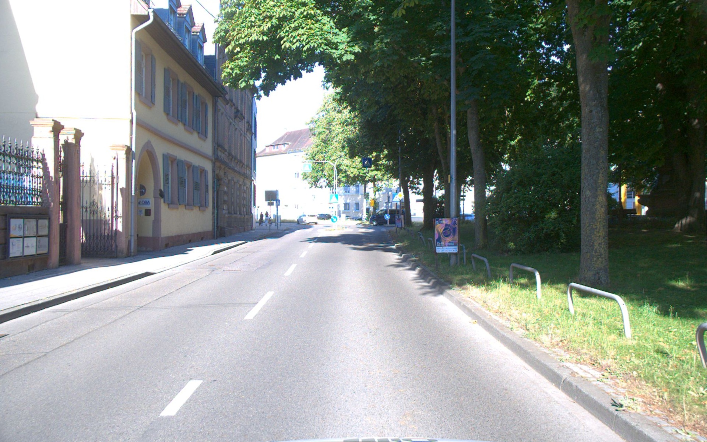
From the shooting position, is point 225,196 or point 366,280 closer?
point 366,280

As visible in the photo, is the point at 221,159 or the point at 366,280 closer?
the point at 366,280

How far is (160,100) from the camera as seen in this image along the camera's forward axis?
23648 millimetres

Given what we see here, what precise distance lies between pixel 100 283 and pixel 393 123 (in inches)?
1210

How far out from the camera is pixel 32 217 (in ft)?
44.6

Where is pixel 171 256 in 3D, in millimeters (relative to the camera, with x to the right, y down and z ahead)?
(-6513, 1280, 20664)

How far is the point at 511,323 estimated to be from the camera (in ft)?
25.2

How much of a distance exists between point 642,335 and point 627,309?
161cm

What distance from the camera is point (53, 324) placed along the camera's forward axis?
8234 mm

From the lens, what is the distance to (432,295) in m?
11.0

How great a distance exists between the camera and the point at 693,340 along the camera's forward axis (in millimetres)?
6276

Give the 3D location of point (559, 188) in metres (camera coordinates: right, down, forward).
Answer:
(5.50, -0.77, 16.29)

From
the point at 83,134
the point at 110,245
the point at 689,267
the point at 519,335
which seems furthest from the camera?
the point at 110,245

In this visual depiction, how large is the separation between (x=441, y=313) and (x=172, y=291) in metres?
5.48

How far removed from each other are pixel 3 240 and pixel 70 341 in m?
6.65

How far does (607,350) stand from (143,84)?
19.8 metres

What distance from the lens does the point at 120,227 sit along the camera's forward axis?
19.4 meters

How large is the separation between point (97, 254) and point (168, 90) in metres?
8.06

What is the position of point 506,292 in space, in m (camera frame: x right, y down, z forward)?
(2.41, 1.17, 9.73)

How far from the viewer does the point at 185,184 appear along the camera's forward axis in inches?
1062

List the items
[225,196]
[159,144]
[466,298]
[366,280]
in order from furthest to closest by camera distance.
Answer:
1. [225,196]
2. [159,144]
3. [366,280]
4. [466,298]

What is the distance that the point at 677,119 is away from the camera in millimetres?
20085

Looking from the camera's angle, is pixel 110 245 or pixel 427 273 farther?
pixel 110 245
